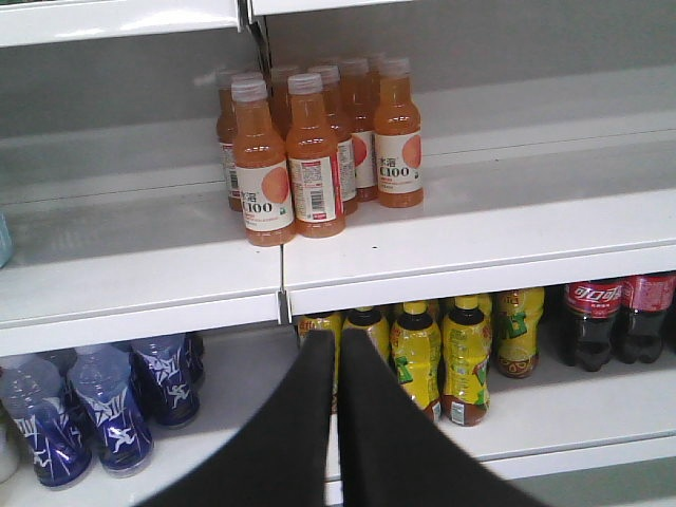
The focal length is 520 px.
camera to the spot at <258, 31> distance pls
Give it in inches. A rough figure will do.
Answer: 30 in
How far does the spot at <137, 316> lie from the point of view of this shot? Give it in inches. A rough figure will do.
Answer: 22 in
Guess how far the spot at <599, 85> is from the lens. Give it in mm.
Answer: 847 mm
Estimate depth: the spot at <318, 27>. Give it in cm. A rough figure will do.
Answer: 78 cm
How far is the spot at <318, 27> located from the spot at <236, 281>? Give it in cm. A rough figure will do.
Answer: 42 cm
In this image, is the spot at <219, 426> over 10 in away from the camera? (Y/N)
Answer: Y
